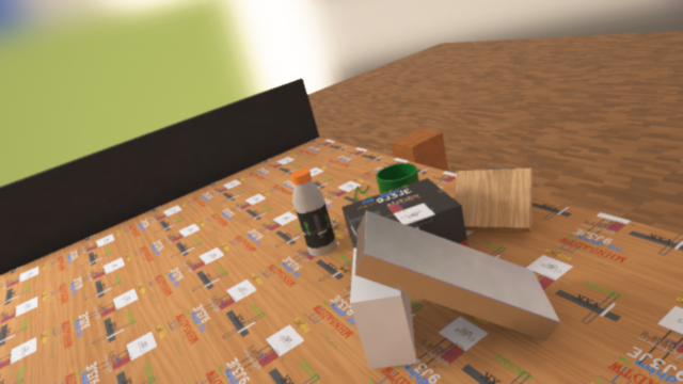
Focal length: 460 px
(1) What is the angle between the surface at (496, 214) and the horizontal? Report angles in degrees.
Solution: 43 deg
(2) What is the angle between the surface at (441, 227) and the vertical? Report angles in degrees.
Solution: 0 deg
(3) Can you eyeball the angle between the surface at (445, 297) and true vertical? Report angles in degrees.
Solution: 0 deg
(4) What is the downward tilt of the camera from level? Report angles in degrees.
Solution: 24 deg
